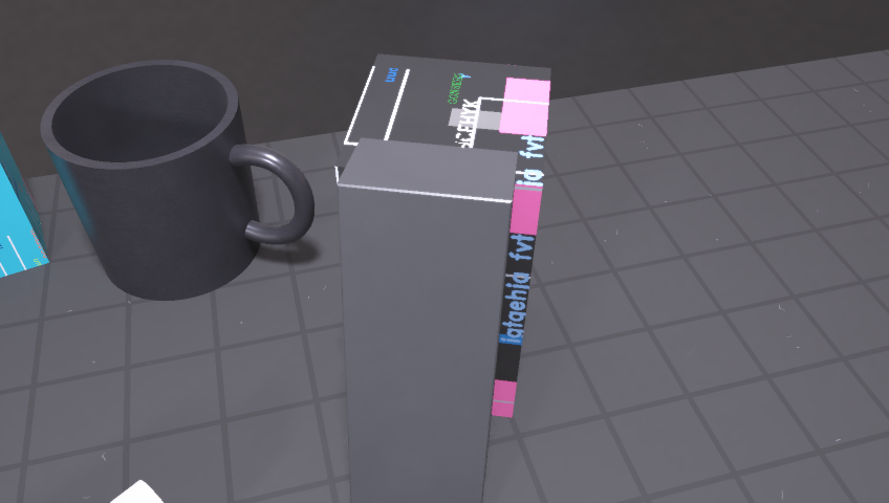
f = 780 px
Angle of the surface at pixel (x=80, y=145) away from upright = 1°
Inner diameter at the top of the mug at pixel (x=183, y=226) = 8.0 centimeters
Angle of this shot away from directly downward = 45°
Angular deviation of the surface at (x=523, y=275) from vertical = 0°
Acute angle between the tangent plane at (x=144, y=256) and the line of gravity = 2°
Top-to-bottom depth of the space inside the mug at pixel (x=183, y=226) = 8.4 centimeters
